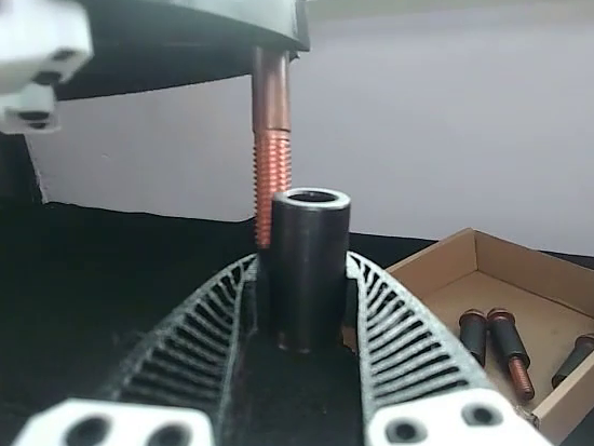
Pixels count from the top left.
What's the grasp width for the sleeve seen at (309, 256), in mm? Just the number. 22
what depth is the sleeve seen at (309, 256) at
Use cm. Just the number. 12.0
